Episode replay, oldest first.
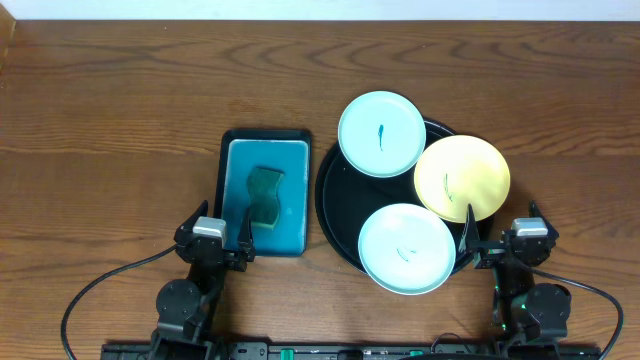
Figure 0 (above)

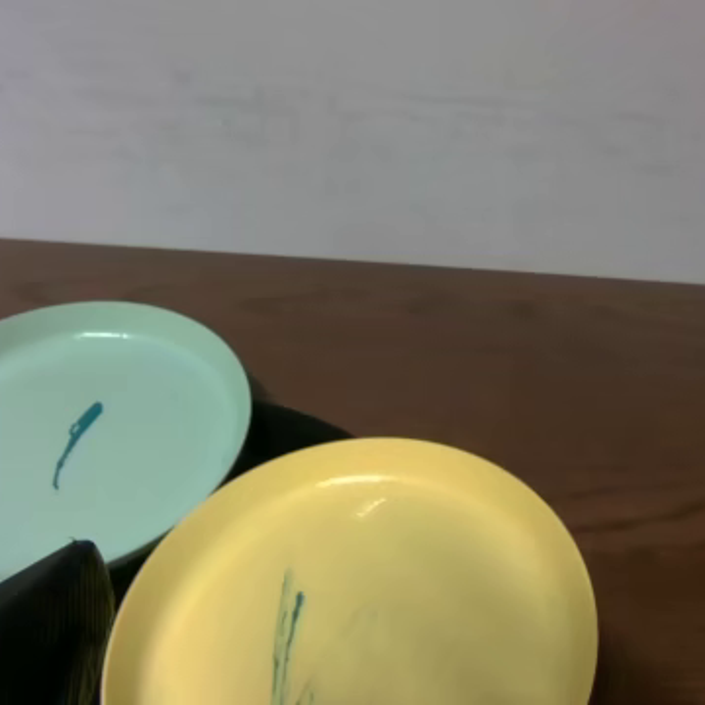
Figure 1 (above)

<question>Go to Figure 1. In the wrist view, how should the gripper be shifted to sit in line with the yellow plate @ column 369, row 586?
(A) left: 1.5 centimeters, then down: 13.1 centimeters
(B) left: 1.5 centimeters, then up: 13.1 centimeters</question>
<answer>A</answer>
